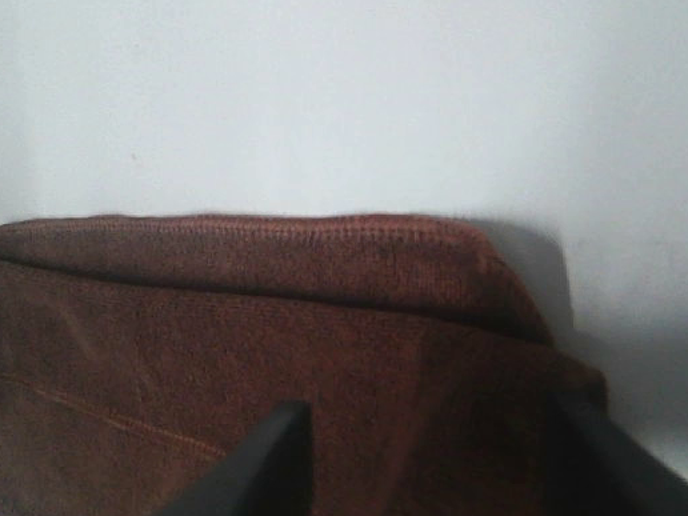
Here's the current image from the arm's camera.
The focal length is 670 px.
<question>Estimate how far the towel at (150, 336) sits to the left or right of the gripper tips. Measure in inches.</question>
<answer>3.2 inches to the left or so.</answer>
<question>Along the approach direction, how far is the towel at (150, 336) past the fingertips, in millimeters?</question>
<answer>Approx. 86 millimeters.</answer>
